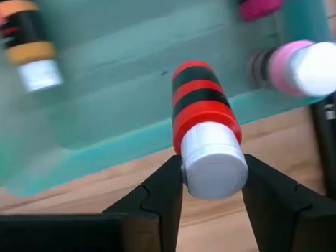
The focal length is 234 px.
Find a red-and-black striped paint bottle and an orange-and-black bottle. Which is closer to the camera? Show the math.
Red-and-black striped paint bottle: pixel (199, 101), depth ≈ 11.3 cm
Orange-and-black bottle: pixel (24, 36), depth ≈ 18.6 cm
Compare the depths: 11.3 < 18.6
Closer: red-and-black striped paint bottle
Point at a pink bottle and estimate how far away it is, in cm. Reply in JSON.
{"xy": [303, 65], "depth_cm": 11.6}
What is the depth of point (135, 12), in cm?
20.5
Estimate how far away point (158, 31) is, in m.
0.208
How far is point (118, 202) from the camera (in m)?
0.064
